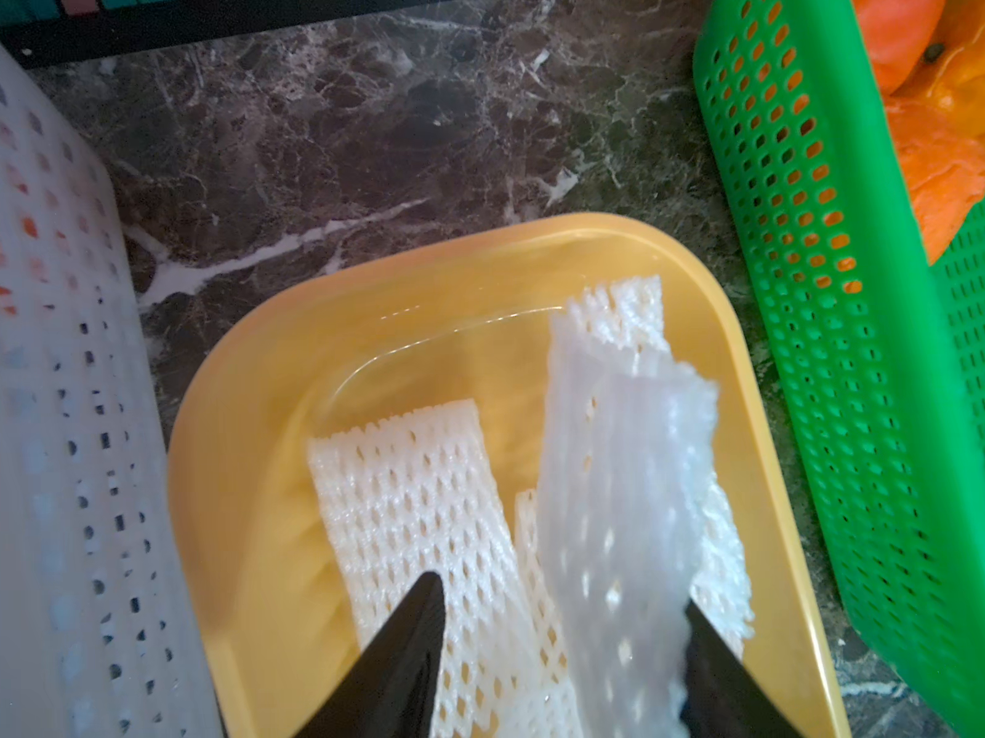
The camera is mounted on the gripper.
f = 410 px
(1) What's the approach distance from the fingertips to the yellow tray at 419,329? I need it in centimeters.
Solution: Approx. 8.7 centimetres
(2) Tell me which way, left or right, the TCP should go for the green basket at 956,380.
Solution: Right
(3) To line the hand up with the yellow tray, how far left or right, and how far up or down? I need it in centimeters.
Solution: Left: 4.8 centimetres, then up: 2.4 centimetres
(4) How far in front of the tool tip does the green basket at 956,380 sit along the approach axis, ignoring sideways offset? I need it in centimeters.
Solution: Approx. 2.8 centimetres
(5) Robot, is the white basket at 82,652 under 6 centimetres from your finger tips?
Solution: No
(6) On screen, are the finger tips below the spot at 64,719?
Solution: No
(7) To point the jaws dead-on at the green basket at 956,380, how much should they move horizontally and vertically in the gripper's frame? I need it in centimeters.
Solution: Right: 10.4 centimetres, then up: 3.6 centimetres
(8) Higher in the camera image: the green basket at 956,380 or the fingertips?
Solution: The green basket at 956,380
